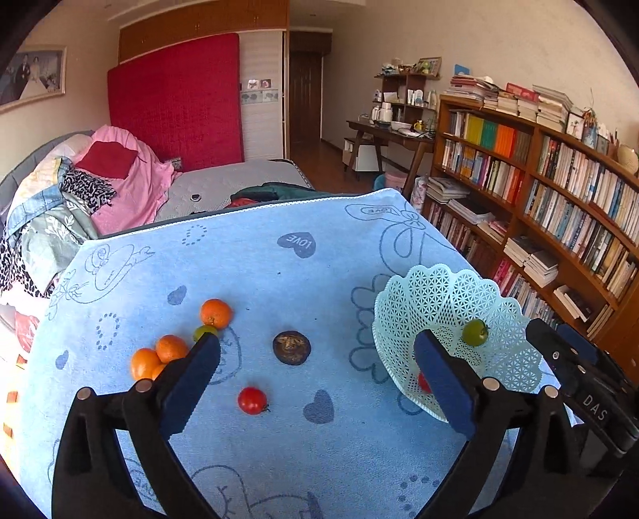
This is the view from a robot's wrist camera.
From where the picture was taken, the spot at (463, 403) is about 6.2 cm away.
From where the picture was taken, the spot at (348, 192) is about 253.4 cm away.
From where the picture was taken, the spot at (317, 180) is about 281.3 cm away.
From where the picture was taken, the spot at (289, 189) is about 98.6 cm away.
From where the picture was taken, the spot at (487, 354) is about 24.1 cm away.
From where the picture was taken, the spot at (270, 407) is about 21.4 cm away.
